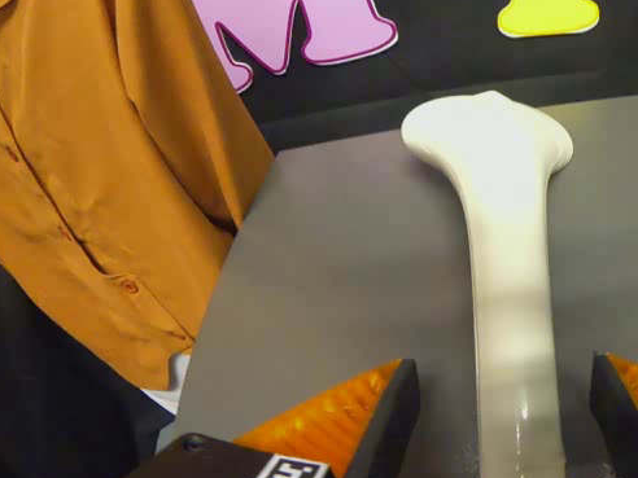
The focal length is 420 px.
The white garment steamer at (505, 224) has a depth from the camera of 19 centimeters.
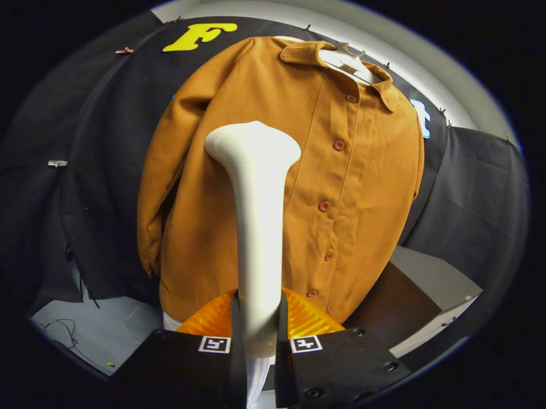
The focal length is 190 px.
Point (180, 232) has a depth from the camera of 20 centimeters.
